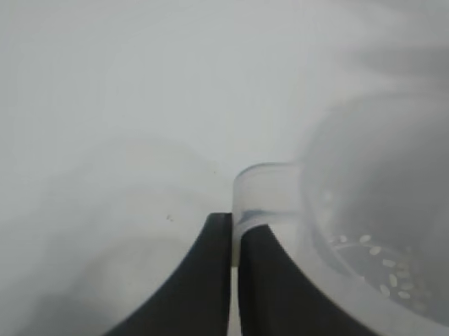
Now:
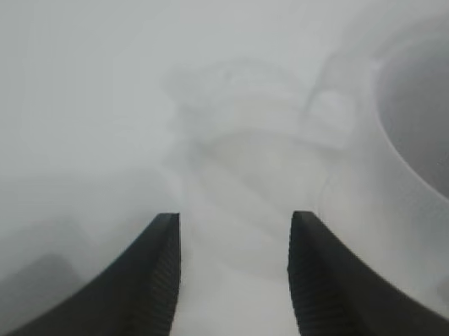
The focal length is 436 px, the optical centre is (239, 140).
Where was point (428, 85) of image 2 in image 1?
[393, 197]
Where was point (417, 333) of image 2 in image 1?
on the gripper
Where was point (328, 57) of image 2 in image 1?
[285, 176]
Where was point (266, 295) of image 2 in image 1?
out of view
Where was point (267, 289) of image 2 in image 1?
out of view
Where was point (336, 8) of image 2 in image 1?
[289, 118]
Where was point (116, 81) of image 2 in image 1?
[52, 232]
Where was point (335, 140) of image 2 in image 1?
hidden
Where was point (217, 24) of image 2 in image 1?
[165, 149]
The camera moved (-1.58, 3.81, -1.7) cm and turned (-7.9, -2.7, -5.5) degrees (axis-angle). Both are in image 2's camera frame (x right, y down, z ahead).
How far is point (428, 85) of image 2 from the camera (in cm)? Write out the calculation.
Match in image 1: (393, 197)
Lens distortion: small
With the camera's turn undone = (393, 197) rotated by (7.9, 2.7, 5.5) degrees = (411, 153)
Shift in y = 153 - 85 = 68 px
Pixels from centre = 153 - 140 = 13 px
Depth = (focal length * move down - pixels from centre * move ahead) / shift = (436 * 3.81 - 13 * (-1.7)) / 68 = (1661.16 - (-22.1)) / 68 = 1683.26 / 68 = 24.8 cm
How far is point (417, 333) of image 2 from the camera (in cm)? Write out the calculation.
Match in image 1: it moves with the camera, so can't triangulate
Estimated depth ≈ 6.5 cm
